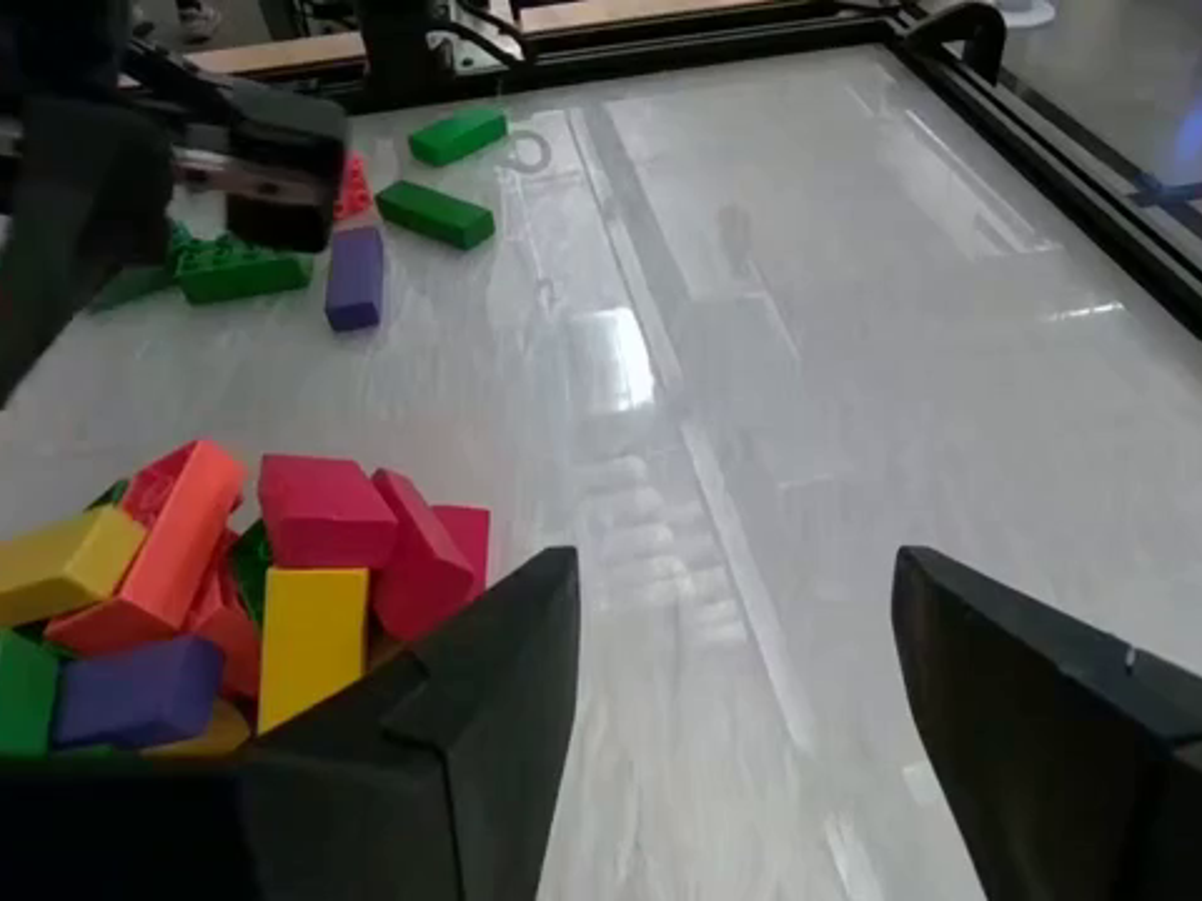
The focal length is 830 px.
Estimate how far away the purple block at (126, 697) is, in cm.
21.4
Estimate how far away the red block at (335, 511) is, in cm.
22.2
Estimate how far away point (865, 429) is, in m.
0.349
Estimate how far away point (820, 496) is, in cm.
32.5
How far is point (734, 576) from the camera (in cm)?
30.1
